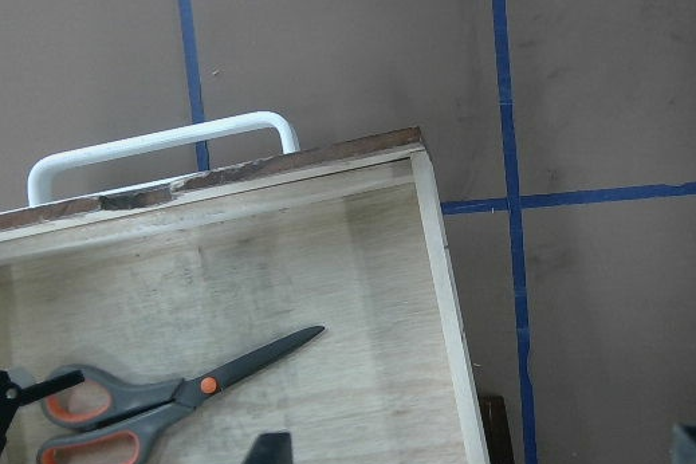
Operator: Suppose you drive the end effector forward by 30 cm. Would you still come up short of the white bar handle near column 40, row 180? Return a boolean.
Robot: False
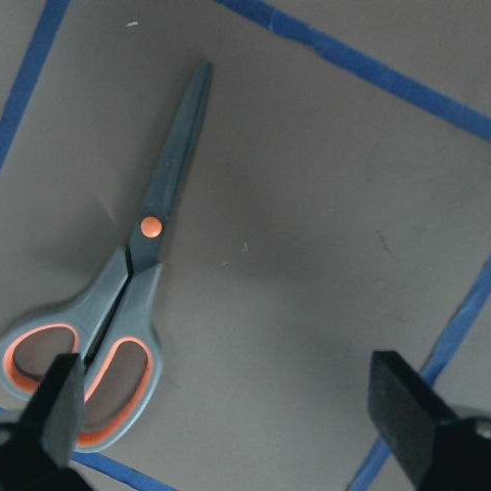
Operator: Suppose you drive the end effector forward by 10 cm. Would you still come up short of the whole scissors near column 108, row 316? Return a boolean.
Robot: False
